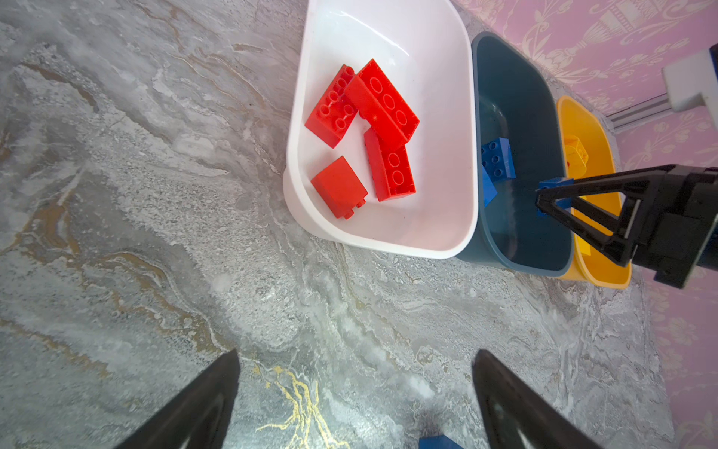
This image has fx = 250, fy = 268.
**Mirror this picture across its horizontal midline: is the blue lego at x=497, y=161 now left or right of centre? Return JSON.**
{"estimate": "right"}

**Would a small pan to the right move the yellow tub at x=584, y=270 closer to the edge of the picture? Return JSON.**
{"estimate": "no"}

